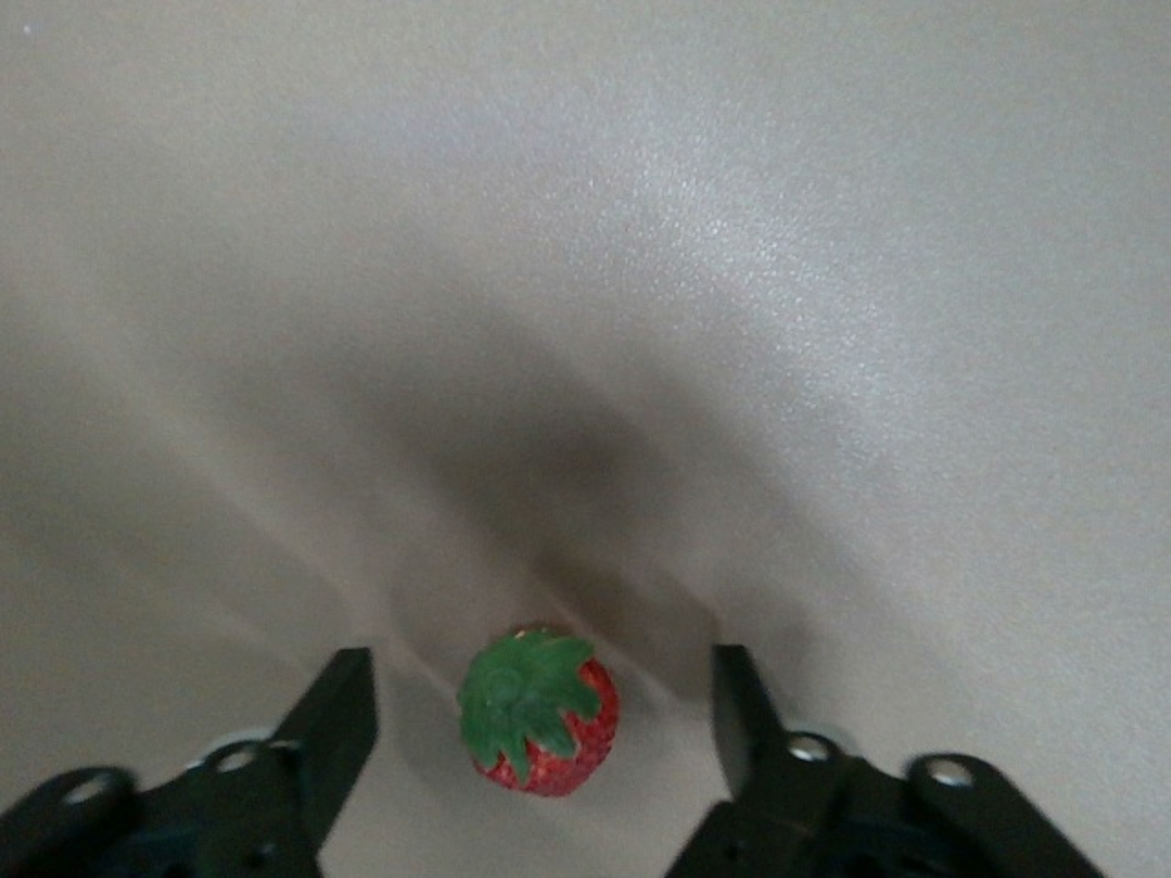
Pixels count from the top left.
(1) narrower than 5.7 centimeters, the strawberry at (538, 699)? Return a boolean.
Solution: true
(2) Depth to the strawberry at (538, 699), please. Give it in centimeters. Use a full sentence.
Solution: The range from the camera to the strawberry at (538, 699) is 13.7 centimeters.
